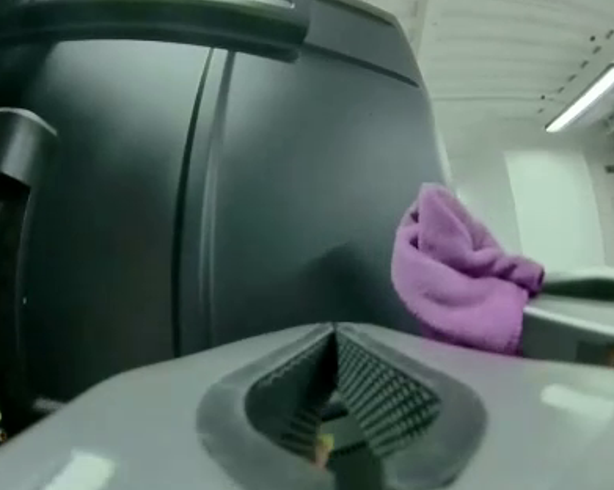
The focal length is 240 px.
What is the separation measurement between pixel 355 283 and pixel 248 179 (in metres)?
0.11

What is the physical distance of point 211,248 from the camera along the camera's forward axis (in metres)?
0.15

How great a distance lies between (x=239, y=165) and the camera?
0.16 metres

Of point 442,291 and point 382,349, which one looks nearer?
point 382,349

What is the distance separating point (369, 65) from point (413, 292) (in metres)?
0.26

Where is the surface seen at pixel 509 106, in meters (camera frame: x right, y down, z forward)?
(2.416, -1.586, 1.945)

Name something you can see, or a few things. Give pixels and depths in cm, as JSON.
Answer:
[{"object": "cloth", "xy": [457, 269], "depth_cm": 11.7}]

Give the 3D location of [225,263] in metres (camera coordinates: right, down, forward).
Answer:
(-0.051, 0.012, 0.147)

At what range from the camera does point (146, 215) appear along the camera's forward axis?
136 mm

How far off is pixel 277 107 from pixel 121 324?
191mm

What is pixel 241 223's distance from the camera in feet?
0.51

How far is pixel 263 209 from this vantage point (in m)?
0.16

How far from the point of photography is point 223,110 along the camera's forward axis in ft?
0.53

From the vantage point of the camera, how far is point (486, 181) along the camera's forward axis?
9.078ft

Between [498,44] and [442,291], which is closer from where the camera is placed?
[442,291]

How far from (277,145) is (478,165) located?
3.85 m

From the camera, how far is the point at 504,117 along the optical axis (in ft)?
7.11

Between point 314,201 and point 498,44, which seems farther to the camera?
point 498,44
